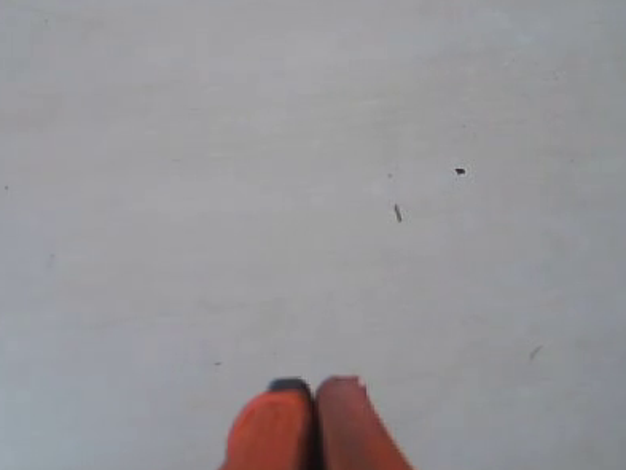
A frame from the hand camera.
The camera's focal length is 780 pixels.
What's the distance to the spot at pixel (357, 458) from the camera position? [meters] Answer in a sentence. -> The spot at pixel (357, 458) is at a depth of 0.091 meters.
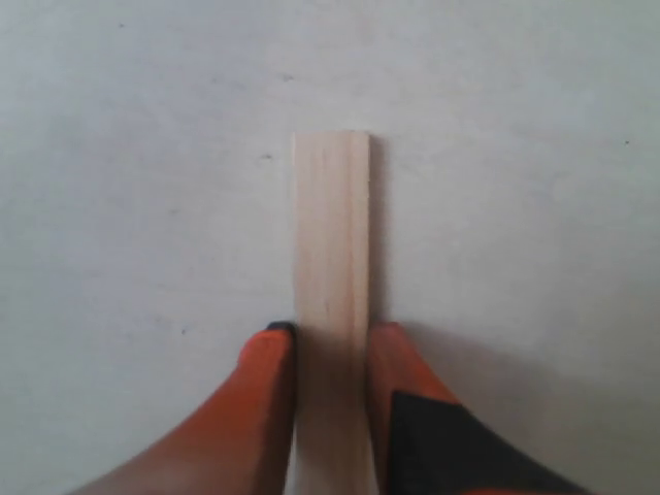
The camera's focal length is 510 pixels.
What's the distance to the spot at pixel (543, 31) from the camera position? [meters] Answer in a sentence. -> The spot at pixel (543, 31) is at a depth of 0.115 meters.
